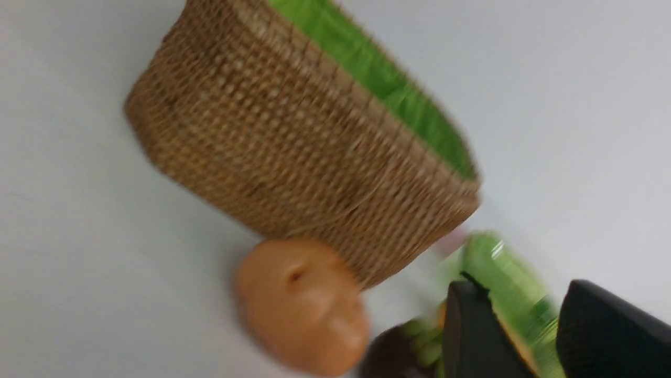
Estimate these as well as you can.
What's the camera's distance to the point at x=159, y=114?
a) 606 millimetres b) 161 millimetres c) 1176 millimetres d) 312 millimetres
d)

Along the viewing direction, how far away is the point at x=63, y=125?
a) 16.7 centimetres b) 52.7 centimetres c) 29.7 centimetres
c)

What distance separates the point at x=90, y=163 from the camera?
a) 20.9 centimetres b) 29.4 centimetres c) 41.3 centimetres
b)

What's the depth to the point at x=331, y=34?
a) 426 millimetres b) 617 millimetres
a)

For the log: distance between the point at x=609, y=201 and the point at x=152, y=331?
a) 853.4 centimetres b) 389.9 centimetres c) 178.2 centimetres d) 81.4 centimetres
d)

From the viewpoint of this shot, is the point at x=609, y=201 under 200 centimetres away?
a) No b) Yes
b)

